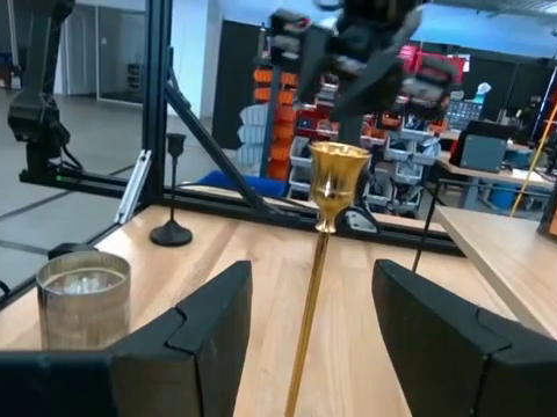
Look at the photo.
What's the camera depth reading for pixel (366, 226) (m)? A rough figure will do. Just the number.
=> 0.7
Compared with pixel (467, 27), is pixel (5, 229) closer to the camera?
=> yes
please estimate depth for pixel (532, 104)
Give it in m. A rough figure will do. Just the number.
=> 3.8
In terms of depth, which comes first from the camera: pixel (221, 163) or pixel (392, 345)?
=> pixel (392, 345)
